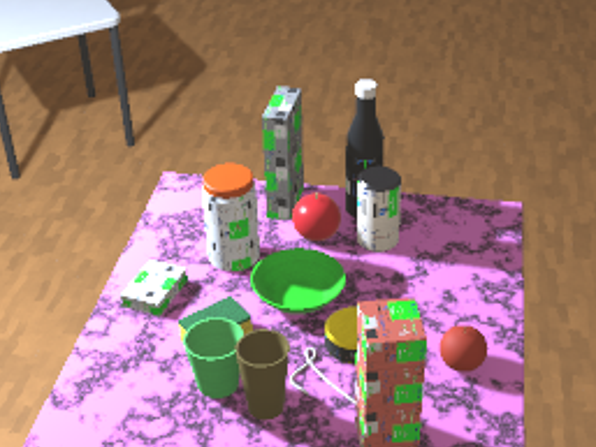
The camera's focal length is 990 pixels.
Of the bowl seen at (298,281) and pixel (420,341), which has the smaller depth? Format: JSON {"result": "pixel (420,341)"}
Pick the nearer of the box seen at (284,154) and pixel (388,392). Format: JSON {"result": "pixel (388,392)"}
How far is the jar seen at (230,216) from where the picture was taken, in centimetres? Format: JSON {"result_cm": 143}
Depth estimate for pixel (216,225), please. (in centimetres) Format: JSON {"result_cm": 145}
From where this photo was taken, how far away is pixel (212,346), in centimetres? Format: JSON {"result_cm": 131}
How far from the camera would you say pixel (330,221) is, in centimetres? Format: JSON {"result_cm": 151}
